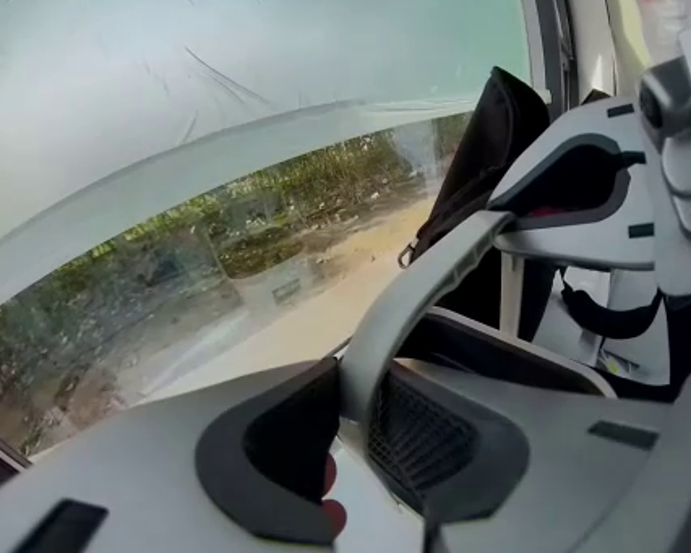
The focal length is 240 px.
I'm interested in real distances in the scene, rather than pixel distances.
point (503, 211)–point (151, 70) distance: 29.9 centimetres
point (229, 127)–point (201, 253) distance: 40.0 centimetres
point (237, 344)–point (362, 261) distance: 48.3 centimetres
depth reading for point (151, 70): 13.0 centimetres
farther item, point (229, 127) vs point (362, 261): point (362, 261)
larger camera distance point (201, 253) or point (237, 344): point (237, 344)
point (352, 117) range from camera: 26.6 centimetres
